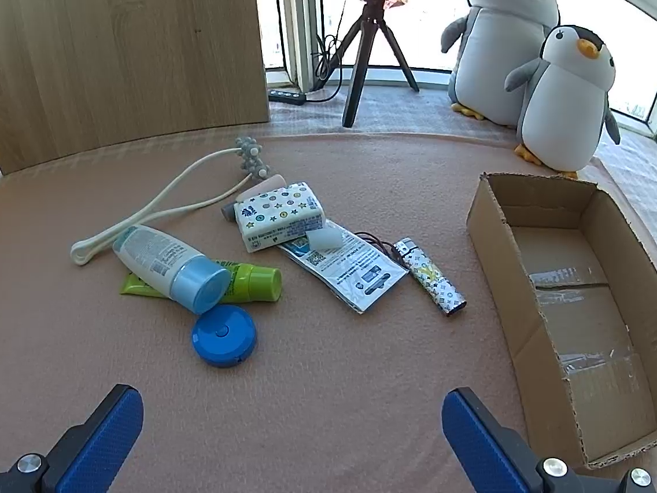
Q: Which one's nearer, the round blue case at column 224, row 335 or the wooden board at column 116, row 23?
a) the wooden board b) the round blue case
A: b)
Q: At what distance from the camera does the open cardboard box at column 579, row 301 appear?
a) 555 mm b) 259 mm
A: b)
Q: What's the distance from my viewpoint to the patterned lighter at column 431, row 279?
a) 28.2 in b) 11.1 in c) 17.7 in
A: b)
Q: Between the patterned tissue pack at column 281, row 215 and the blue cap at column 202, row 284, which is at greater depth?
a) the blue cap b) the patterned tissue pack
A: b)
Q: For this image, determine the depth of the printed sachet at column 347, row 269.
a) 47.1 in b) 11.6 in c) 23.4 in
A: b)
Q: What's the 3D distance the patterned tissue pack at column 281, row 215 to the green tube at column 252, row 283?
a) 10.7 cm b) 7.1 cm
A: b)
